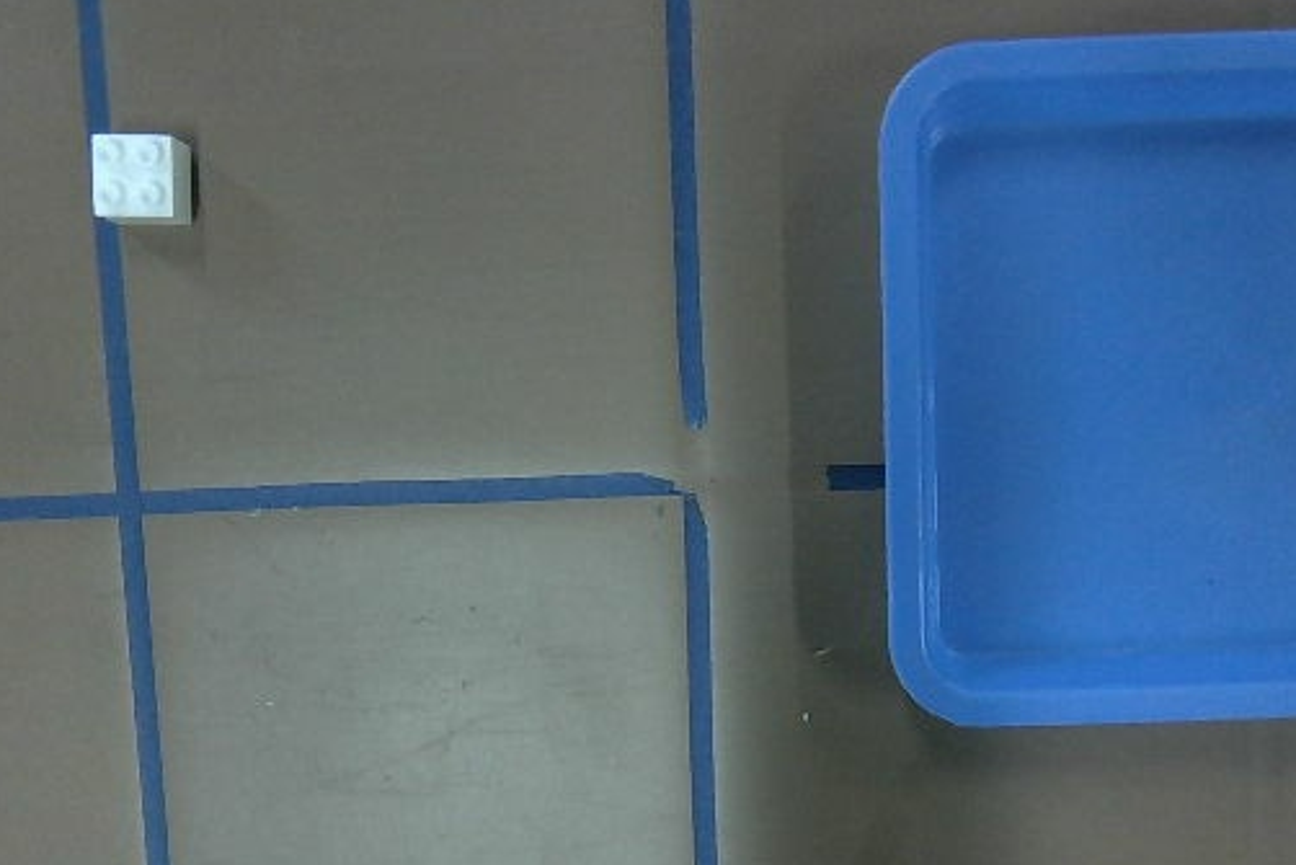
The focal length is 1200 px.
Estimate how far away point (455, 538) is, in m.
0.505
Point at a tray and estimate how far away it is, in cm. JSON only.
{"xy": [1201, 269], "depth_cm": 48.8}
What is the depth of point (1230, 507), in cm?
49.8
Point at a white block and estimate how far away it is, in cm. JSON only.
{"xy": [140, 171], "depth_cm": 47.4}
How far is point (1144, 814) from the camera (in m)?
0.515
